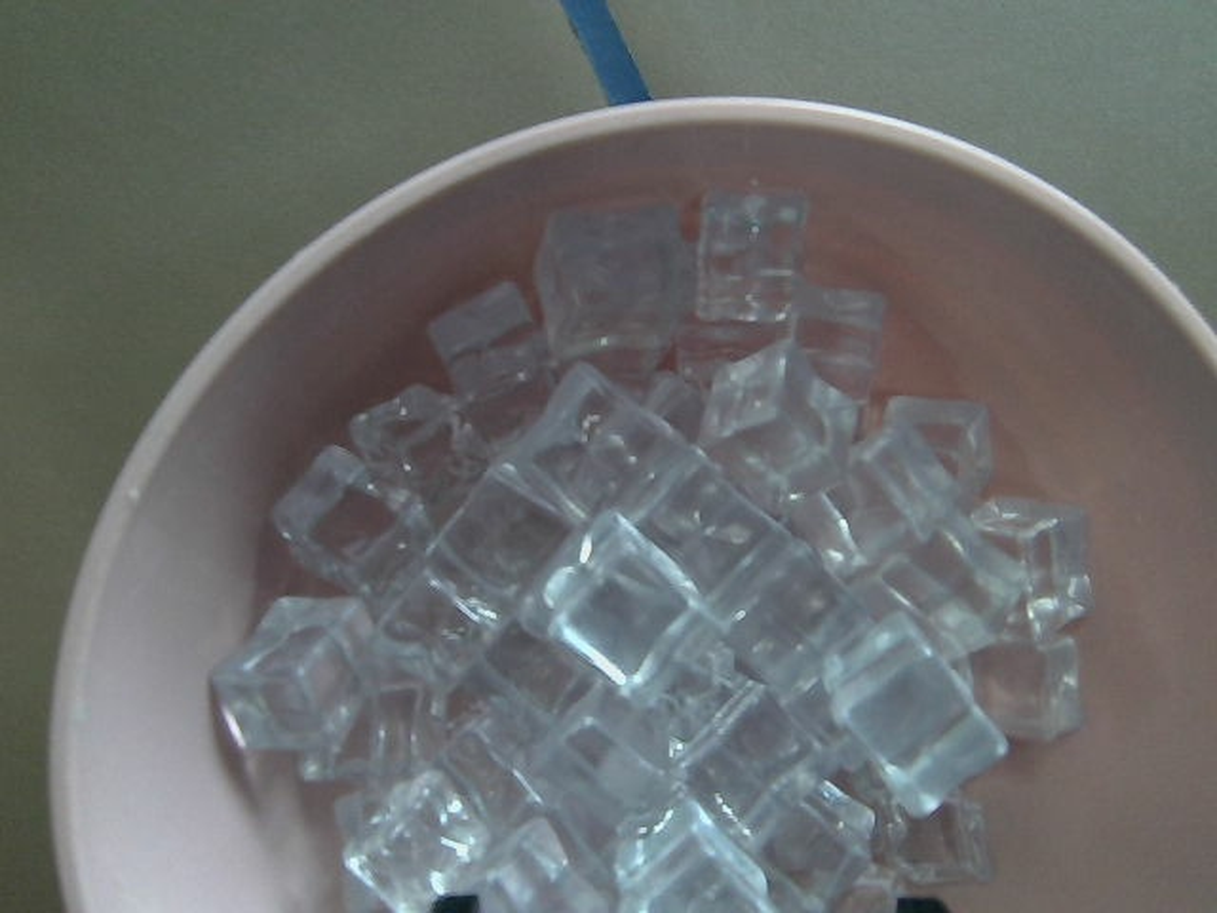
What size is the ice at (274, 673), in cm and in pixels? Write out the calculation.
Actual size ≈ 2.7 cm
Edge pixels: (212, 673), (364, 673)
Size in the image = 364 - 212 = 152 px
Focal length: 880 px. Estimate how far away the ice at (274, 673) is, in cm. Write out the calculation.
Distance = focal length · actual size / size in the image = 880 · 2.7 / 152 = 15.6 cm
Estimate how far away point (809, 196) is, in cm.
15.2
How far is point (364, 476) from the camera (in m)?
0.176
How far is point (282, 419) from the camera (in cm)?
15.3
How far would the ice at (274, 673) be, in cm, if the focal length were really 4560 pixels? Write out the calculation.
Distance = focal length · actual size / size in the image = 4560 · 2.7 / 152 = 81.0 cm
